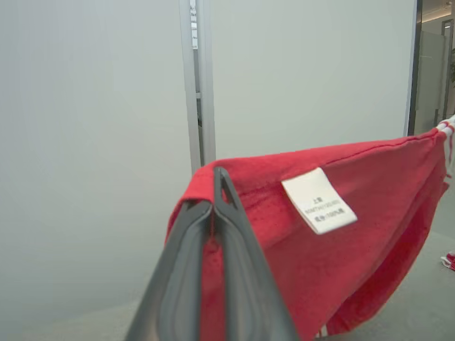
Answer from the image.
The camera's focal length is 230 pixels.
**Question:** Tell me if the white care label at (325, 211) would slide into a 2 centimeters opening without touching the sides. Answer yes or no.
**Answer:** No.

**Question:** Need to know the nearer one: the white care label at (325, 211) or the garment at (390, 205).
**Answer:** The white care label.

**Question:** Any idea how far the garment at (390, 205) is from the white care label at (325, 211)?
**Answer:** 11.8 centimeters.

